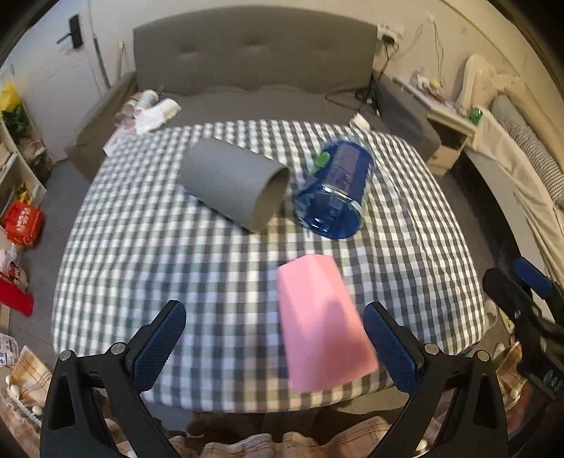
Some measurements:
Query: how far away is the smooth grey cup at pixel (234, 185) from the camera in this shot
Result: 177 mm
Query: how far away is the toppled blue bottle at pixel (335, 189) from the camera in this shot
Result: 172 mm
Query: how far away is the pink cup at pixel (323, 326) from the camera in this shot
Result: 126 mm
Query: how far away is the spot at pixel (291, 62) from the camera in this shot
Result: 725 mm
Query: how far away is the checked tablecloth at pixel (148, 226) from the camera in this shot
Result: 219 mm
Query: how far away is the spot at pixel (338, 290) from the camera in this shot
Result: 140 mm
